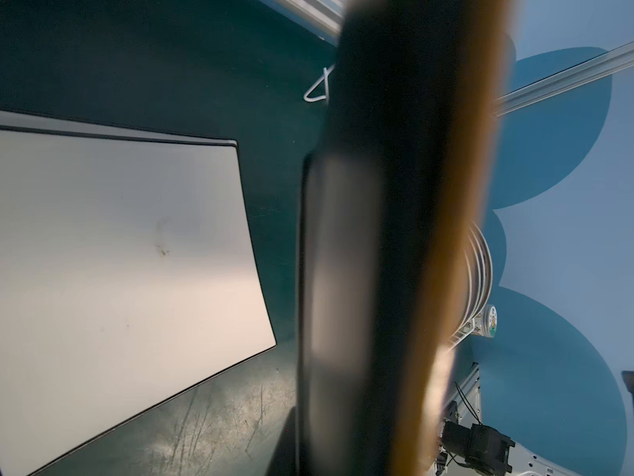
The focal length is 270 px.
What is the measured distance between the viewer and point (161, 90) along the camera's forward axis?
0.279m

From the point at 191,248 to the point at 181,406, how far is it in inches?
5.91

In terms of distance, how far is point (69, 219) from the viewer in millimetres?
219

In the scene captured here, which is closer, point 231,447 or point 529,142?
point 231,447

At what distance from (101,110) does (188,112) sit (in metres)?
0.074

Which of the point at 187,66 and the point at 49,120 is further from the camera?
the point at 187,66

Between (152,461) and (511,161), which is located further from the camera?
(511,161)

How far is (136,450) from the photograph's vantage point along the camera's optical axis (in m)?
0.230

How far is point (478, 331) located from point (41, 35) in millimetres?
897

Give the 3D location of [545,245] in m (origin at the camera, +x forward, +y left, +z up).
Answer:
(0.715, -0.624, -0.021)

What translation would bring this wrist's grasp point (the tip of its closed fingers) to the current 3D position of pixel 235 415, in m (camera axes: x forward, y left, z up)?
(0.207, 0.096, -0.134)

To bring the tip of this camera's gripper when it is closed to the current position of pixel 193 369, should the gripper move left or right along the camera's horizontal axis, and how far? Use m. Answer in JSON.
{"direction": "left", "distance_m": 0.128}

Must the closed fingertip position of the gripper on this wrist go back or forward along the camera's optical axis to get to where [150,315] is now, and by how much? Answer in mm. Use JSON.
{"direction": "forward", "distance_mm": 158}

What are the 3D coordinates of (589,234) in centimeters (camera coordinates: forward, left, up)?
(65.6, -67.9, 0.7)

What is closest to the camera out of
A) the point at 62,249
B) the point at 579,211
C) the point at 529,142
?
the point at 62,249

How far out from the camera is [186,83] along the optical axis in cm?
29.6

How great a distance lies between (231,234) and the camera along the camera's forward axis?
0.306m

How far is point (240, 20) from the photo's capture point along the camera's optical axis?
13.68 inches

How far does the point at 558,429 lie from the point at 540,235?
0.522 metres

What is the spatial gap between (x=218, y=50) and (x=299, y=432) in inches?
14.54

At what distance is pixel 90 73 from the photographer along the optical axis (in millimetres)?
244

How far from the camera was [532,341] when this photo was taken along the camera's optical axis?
742mm

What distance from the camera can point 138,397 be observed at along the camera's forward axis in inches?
9.18

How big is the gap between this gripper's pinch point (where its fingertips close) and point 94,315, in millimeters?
229

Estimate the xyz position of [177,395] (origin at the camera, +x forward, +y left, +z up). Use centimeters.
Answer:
(25.4, 13.9, -14.7)

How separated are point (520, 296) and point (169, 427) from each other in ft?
2.958

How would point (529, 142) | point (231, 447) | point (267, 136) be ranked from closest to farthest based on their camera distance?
1. point (231, 447)
2. point (267, 136)
3. point (529, 142)
